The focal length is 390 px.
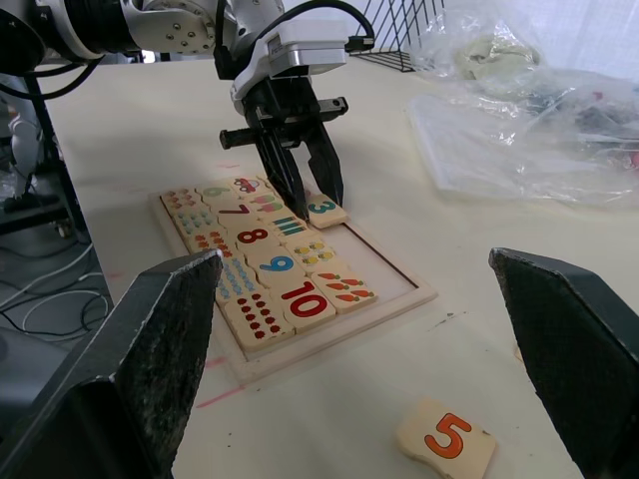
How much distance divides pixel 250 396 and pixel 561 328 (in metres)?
0.139

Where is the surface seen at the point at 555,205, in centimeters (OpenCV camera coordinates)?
(20.2, -2.8, 33.3)

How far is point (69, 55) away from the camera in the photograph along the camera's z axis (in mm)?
311

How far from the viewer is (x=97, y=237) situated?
0.274 meters

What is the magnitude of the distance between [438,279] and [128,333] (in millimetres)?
217

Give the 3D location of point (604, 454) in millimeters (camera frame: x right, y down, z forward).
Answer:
(47, 35, 64)

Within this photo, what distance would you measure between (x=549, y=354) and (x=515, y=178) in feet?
1.042

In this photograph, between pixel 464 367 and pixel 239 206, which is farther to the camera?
pixel 239 206

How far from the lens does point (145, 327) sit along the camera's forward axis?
0.063m

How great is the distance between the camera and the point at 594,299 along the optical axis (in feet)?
0.224

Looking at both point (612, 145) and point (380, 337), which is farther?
point (612, 145)

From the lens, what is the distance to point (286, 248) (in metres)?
0.261

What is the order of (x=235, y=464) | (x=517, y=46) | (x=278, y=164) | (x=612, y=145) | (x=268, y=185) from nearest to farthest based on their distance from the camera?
(x=235, y=464) < (x=278, y=164) < (x=268, y=185) < (x=612, y=145) < (x=517, y=46)

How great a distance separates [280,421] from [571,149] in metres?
0.431

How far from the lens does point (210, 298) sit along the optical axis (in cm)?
9.5

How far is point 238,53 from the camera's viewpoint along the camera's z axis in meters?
0.298

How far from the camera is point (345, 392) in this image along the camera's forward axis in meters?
0.180

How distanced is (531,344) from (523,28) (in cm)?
71.1

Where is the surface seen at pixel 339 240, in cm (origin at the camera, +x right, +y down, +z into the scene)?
(1.4, 0.2, 27.6)

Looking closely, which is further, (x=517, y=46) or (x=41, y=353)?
(x=517, y=46)

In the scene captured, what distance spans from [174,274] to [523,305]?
0.247 ft

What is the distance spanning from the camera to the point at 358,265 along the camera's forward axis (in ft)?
0.833

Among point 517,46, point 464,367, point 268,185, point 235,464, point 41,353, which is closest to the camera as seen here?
point 235,464
